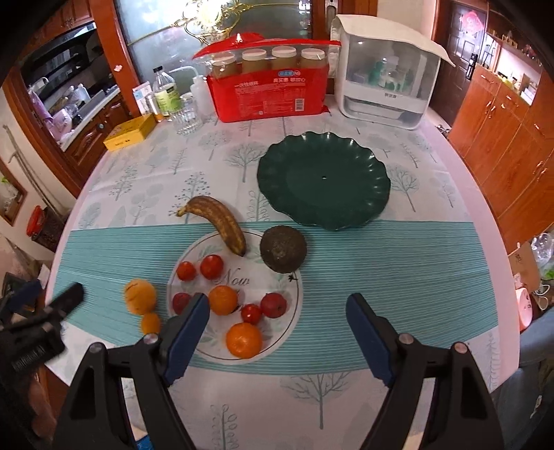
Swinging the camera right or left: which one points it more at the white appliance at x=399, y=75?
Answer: Right.
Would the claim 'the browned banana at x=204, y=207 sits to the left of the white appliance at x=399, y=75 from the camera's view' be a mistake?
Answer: No.
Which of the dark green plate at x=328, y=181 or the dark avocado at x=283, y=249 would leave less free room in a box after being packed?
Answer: The dark green plate.
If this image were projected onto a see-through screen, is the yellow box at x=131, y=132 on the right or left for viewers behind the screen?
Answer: Right.
